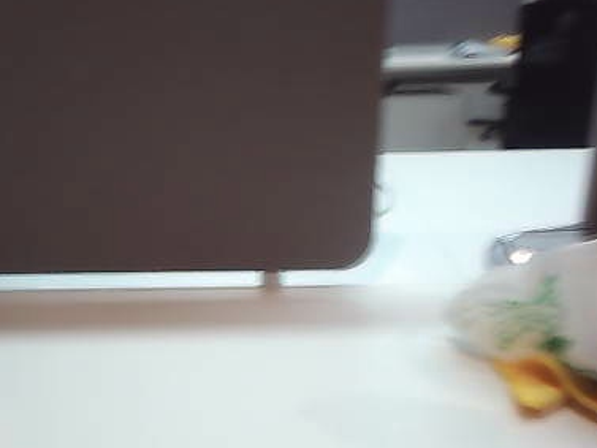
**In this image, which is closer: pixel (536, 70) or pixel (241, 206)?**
pixel (241, 206)

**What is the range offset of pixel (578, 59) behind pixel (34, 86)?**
about 275 centimeters

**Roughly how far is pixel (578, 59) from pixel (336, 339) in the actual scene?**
about 312 centimeters

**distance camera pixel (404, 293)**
about 70 centimeters

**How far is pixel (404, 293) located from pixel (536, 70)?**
about 317 centimeters

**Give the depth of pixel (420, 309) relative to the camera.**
about 66 centimeters

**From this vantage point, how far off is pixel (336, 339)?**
about 60 centimeters

